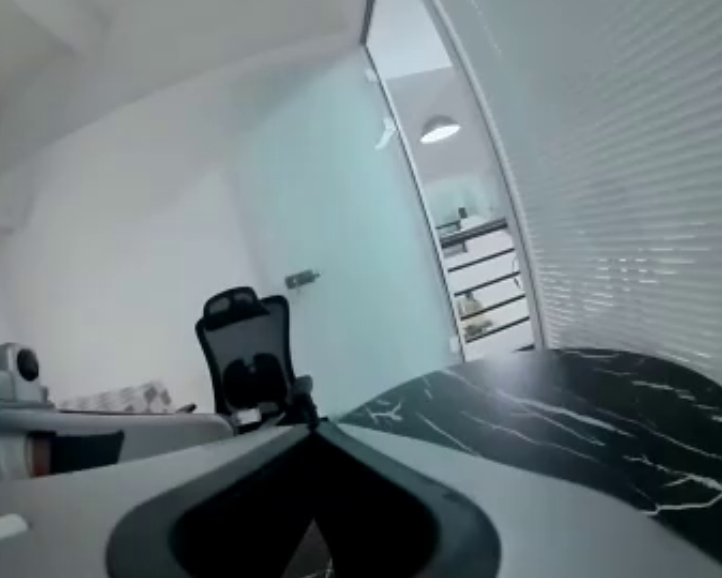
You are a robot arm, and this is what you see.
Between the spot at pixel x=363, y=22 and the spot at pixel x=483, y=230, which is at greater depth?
the spot at pixel x=483, y=230
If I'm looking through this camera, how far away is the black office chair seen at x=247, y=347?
5.1 ft
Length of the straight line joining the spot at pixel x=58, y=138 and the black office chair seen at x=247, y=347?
7.0 ft
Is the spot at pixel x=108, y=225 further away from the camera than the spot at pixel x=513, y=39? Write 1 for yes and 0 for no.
1
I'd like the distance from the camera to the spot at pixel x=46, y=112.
5.1 ft
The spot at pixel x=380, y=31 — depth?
5.3 ft
